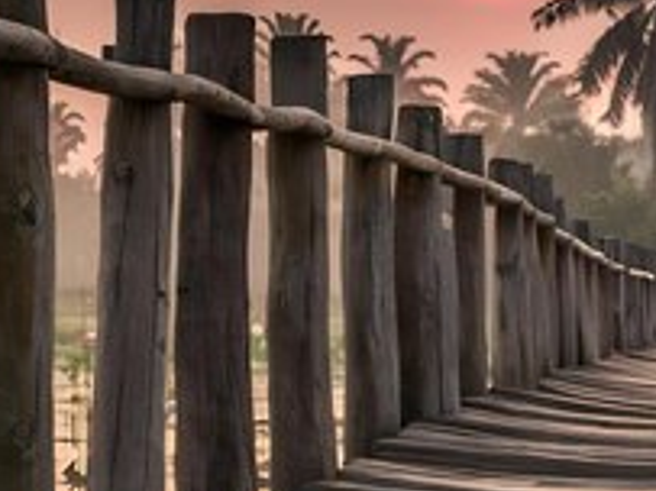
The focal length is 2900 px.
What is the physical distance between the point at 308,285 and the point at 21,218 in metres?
3.22

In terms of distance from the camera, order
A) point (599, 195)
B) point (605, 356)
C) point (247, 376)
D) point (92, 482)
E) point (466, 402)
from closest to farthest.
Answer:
point (92, 482) → point (247, 376) → point (466, 402) → point (605, 356) → point (599, 195)

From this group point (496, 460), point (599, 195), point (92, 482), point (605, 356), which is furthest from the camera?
point (599, 195)

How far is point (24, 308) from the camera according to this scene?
550 centimetres

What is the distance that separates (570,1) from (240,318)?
2292 inches

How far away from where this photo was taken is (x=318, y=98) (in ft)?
29.5

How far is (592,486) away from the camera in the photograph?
887cm

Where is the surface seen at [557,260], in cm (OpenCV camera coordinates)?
(135, 9, 1709)

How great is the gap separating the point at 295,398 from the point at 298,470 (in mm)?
217

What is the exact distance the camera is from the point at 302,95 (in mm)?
9028

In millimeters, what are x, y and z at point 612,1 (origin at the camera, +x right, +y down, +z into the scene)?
(6372, -5468, 65104)

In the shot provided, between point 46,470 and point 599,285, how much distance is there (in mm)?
15319

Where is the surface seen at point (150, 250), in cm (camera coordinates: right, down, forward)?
(-40, 1, 645)

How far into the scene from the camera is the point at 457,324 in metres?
11.9

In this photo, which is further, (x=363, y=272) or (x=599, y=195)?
(x=599, y=195)

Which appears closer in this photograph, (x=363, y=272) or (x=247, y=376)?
(x=247, y=376)

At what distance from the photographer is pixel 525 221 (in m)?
14.6

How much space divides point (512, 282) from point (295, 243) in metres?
5.38

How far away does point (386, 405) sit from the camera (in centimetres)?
988

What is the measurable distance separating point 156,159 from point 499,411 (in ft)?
18.0

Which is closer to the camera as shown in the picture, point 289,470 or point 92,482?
point 92,482

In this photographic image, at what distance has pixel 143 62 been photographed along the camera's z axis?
21.6 ft

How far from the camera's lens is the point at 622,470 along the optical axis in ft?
30.7
